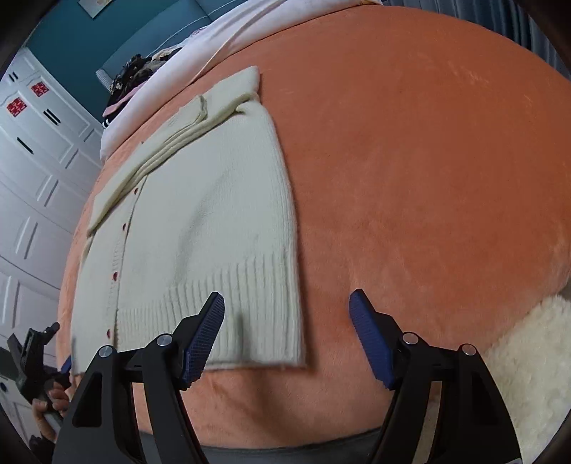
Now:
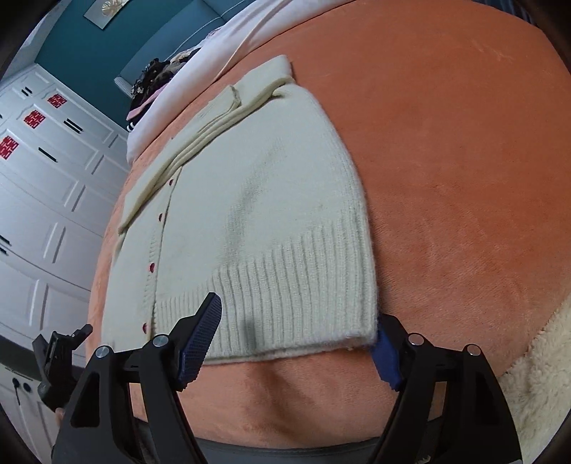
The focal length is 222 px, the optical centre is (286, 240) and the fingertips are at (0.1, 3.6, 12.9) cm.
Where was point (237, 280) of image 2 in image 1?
[184, 298]
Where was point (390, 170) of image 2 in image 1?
[327, 204]
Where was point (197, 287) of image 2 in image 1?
[152, 300]
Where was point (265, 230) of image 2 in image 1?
[206, 254]
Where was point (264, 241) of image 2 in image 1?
[207, 265]
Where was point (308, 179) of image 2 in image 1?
[247, 208]
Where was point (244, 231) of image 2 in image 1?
[191, 252]
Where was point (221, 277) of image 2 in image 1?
[171, 294]
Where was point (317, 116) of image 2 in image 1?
[269, 141]
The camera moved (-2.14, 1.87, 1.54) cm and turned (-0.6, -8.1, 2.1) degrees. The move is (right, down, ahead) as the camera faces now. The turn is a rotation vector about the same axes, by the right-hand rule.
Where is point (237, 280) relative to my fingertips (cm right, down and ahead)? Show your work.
In image 1: (184, 298)
Lens distortion: too large to triangulate
Estimated depth ~ 15.0 cm
Right of the camera = (x - centre x) * depth / focal length = (237 - 286) * 15.0 / 222 = -3.3 cm
Down from the camera = (y - centre y) * depth / focal length = (280 - 240) * 15.0 / 222 = 2.7 cm
From the fingertips = (right, down, depth) - fingertips = (-3.3, 2.7, 15.0) - (0.1, 3.6, 12.9) = (-3.4, -0.9, 2.1) cm
Would closing now pinch that exact spot? no
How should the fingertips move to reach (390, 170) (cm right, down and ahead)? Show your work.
In image 1: (327, 204)
Lens distortion: too large to triangulate
Estimated depth ~ 13.5 cm
Right of the camera ~ 7.2 cm
Down from the camera ~ -4.8 cm
From the fingertips = (right, down, depth) - fingertips = (7.2, -4.8, 13.5) - (0.1, 3.6, 12.9) = (7.1, -8.4, 0.6) cm
Would closing now pinch that exact spot? no
